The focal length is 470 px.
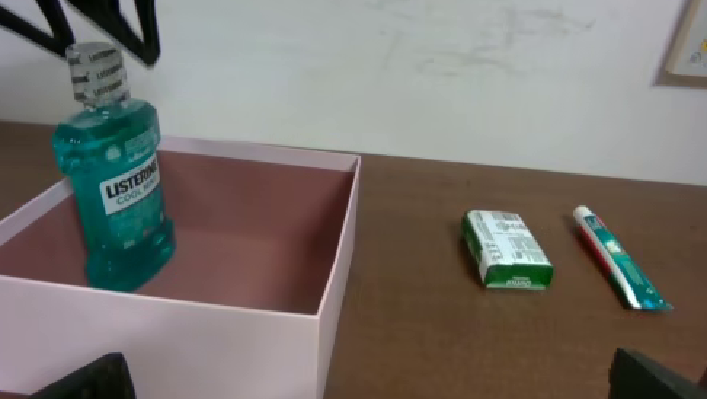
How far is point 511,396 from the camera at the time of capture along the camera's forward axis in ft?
0.978

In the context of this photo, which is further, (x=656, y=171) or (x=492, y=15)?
(x=656, y=171)

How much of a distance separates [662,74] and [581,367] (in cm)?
41.4

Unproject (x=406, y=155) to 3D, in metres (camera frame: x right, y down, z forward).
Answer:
(0.071, -0.059, 0.633)

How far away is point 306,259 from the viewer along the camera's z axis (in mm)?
409

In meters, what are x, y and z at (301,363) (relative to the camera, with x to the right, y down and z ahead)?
(-0.025, 0.080, 0.229)

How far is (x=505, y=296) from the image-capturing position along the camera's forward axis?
0.386 metres

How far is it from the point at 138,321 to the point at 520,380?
0.238m

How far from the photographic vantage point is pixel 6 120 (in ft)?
2.113

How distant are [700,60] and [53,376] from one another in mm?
679

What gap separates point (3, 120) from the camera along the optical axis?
64.3cm

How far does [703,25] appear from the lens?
51.3 cm

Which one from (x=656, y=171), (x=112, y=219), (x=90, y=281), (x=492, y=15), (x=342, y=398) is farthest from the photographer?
(x=656, y=171)

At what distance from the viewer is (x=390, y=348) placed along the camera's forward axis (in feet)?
1.070

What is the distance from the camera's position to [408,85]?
587mm

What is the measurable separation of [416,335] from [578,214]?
0.823 ft

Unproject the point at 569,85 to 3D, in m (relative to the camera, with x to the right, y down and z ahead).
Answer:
(0.264, -0.139, 0.572)

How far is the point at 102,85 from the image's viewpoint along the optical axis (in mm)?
297

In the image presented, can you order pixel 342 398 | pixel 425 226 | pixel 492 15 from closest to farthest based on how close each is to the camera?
pixel 342 398
pixel 425 226
pixel 492 15

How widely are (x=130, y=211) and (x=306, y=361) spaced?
0.577ft

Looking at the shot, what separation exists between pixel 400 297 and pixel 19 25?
1.036ft

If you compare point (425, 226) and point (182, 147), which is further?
point (425, 226)

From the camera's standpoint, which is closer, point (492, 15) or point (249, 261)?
point (249, 261)
